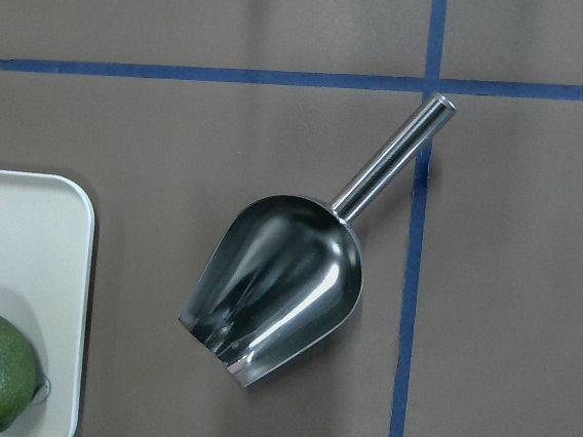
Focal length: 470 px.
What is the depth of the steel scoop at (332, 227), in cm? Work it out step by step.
Physical span ≈ 23.4 cm
Endpoints: (208, 349), (454, 108)
Apparent span = √((454 − 208)² + (349 − 108)²) = 344 px
Depth = focal length × physical span / apparent span = 470 × 23.4 / 344 = 32.0 cm
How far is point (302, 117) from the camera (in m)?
0.34
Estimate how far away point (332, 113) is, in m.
0.34
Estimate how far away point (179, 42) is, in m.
0.36
